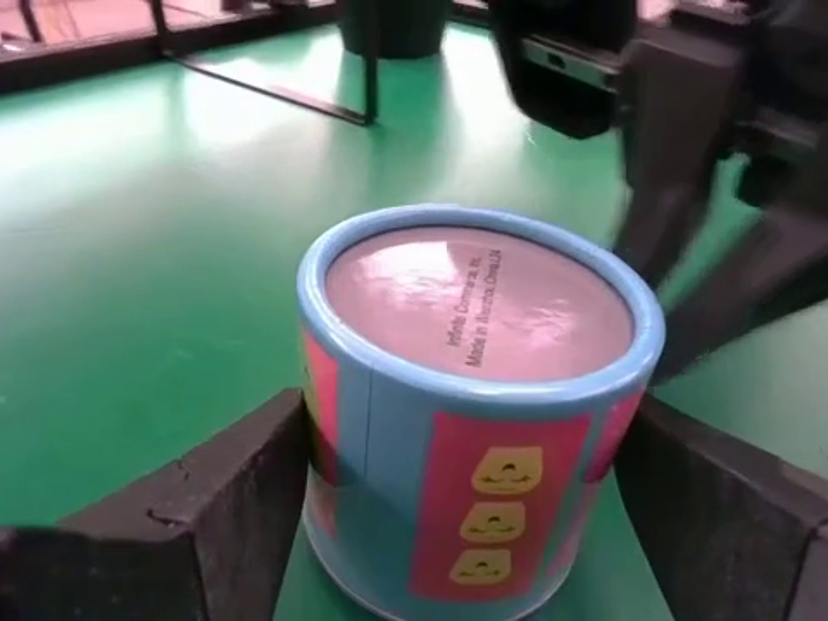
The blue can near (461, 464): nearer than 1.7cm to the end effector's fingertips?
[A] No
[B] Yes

A

